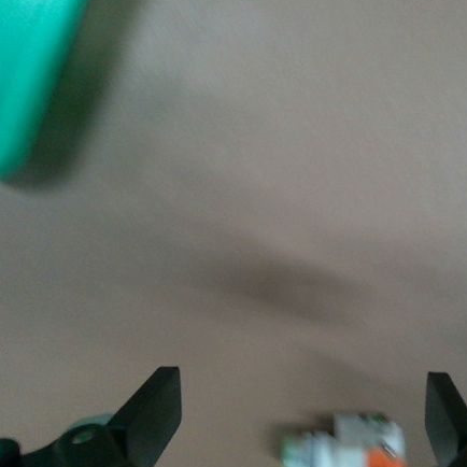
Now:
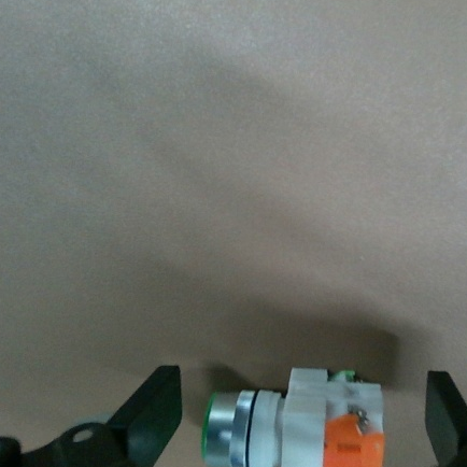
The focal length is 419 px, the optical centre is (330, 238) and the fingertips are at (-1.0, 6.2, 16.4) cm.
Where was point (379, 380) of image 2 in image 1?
[395, 416]
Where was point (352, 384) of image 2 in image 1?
[378, 423]
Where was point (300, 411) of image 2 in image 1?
[344, 445]
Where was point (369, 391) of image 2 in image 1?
[390, 427]
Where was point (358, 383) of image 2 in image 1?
[382, 422]
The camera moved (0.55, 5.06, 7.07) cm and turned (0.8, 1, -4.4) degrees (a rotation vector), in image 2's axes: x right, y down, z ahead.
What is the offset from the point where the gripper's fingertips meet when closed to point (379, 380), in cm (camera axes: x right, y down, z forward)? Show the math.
Same point in image 1: (395, 416)
Lens distortion: small
Corrected for the turn = (395, 416) rotated by (-0.8, -1, 4.4) degrees = (374, 427)
Disparity in y = 427 − 380 = 47 px
Pixels from centre = 427 − 238 = 189 px
Depth = (focal length × move down − pixels from centre × move ahead) ÷ disparity = (419 × 5.06 − 189 × 7.07) ÷ 47 = (2120.14 − 1336.23) ÷ 47 = 783.91 ÷ 47 = 16.7 cm
Right of the camera = (x − centre x) × depth ÷ focal length = (379 − 330) × 16.7 ÷ 419 = 2.0 cm
Down from the camera = (y − centre y) × depth ÷ focal length = (380 − 238) × 16.7 ÷ 419 = 5.7 cm
Offset = (right, down, depth) − fingertips = (2.0, 5.7, 16.7) − (-1.0, 6.2, 16.4) = (3.0, -0.5, 0.3) cm
Between the fingers? maybe
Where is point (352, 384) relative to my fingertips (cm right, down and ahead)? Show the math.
Same point in image 1: (378, 423)
Lens distortion: small
Corrected for the turn = (378, 423) rotated by (-0.8, -1, 4.4) degrees = (356, 433)
Disparity in y = 433 − 384 = 49 px
Pixels from centre = 433 − 238 = 195 px
Depth = (focal length × move down − pixels from centre × move ahead) ÷ disparity = (419 × 5.06 − 195 × 7.07) ÷ 49 = (2120.14 − 1378.65) ÷ 49 = 741.49 ÷ 49 = 15.1 cm
Right of the camera = (x − centre x) × depth ÷ focal length = (352 − 330) × 15.1 ÷ 419 = 0.8 cm
Down from the camera = (y − centre y) × depth ÷ focal length = (384 − 238) × 15.1 ÷ 419 = 5.3 cm
Offset = (right, down, depth) − fingertips = (0.8, 5.3, 15.1) − (-1.0, 6.2, 16.4) = (1.8, -0.9, -1.3) cm
Between the fingers? yes
